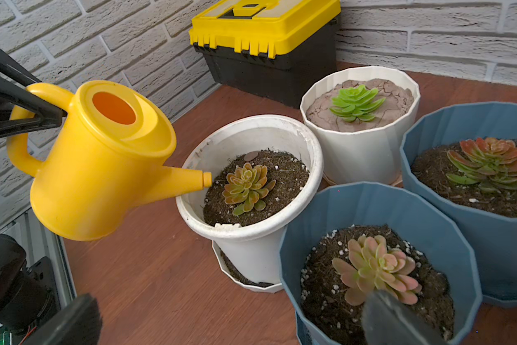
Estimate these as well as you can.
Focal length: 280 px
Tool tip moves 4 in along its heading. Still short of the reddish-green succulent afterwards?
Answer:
yes
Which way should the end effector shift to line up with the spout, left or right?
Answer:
left
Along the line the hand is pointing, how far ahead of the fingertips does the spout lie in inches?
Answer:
6.9 in
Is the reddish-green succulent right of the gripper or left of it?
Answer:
right
